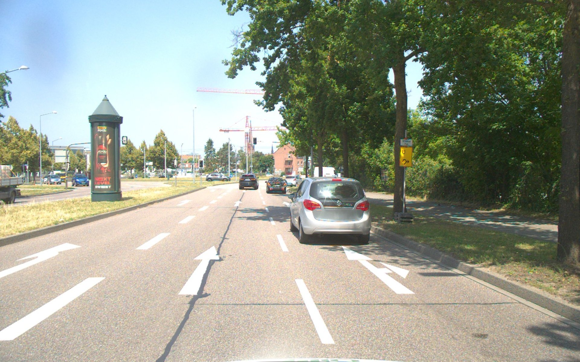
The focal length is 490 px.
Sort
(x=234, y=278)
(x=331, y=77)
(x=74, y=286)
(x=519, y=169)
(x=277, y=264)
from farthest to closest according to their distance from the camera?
1. (x=331, y=77)
2. (x=519, y=169)
3. (x=277, y=264)
4. (x=234, y=278)
5. (x=74, y=286)

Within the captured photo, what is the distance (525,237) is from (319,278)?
263 inches

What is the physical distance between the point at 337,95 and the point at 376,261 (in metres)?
15.5

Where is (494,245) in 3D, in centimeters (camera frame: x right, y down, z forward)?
(427, 139, 1045)

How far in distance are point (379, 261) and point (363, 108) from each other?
50.9 feet

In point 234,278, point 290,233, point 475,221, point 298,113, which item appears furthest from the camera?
point 298,113

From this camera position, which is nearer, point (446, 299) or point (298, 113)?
point (446, 299)

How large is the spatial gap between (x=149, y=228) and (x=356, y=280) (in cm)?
882

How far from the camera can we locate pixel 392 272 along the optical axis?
818cm

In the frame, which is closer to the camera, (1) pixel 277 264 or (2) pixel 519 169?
(1) pixel 277 264

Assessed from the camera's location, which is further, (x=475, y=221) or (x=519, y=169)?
(x=519, y=169)

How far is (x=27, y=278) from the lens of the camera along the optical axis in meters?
7.29

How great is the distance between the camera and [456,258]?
29.6 ft

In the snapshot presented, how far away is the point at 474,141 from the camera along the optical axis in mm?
20934

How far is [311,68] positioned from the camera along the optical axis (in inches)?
830

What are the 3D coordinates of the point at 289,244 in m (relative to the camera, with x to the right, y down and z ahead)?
(-0.12, 1.50, 11.62)

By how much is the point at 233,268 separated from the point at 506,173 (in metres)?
16.6

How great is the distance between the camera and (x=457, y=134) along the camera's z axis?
23.2m

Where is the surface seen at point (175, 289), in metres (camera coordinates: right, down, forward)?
(-1.66, 1.47, 6.78)

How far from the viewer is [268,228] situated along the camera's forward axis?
15.0 m

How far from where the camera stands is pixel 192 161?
208ft

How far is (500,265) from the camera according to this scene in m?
7.75

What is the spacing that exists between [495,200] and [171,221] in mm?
13392
